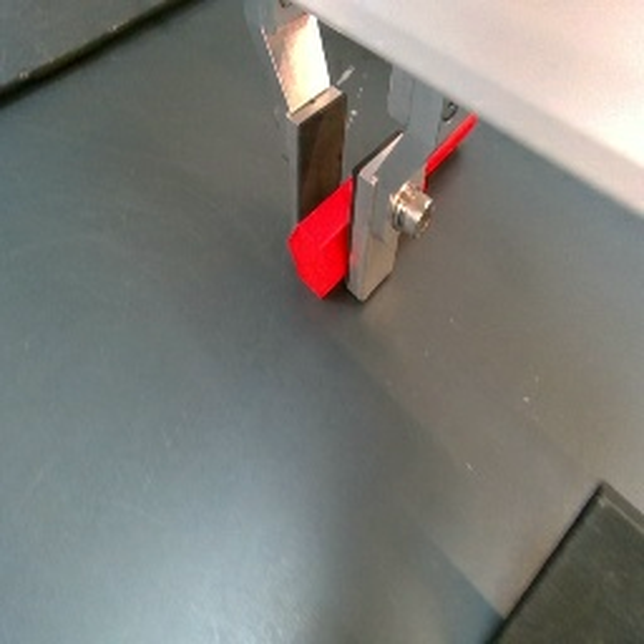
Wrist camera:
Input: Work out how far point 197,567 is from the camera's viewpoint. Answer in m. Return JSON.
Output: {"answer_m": 0.104}
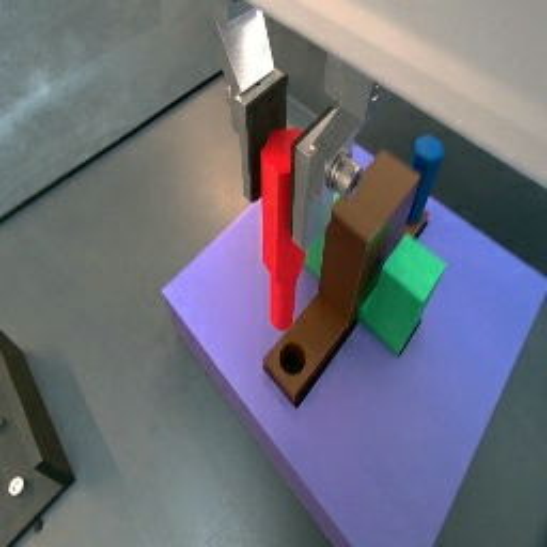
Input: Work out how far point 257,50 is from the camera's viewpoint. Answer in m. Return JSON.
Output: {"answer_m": 0.127}
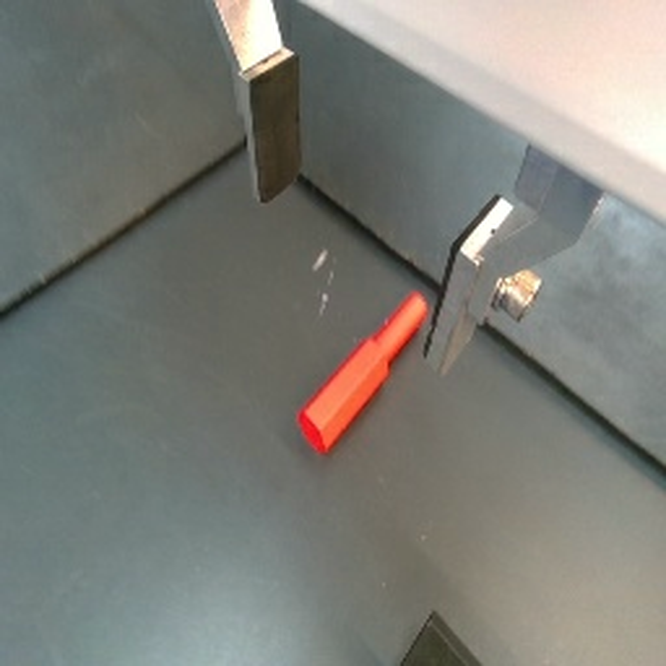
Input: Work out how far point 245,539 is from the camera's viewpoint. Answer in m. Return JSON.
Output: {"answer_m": 0.203}
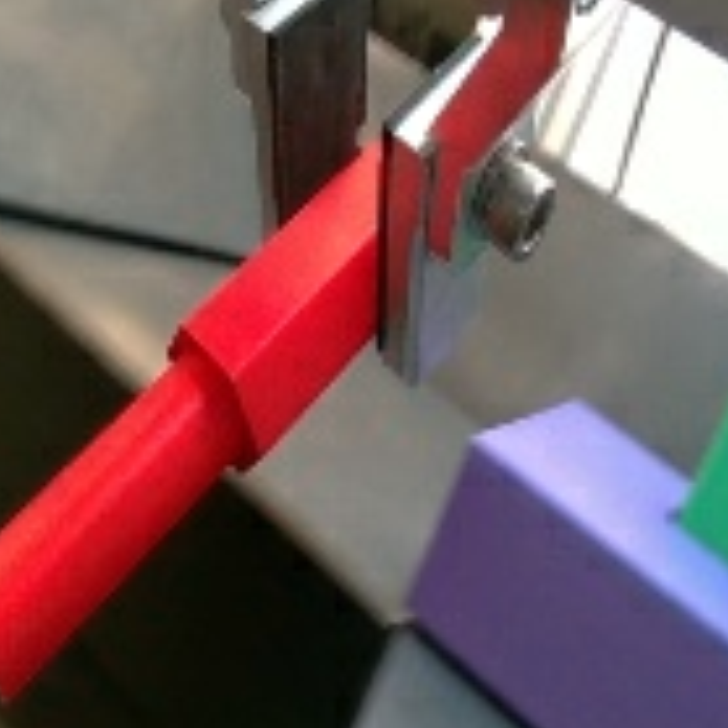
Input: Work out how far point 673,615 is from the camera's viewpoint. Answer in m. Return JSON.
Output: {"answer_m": 0.237}
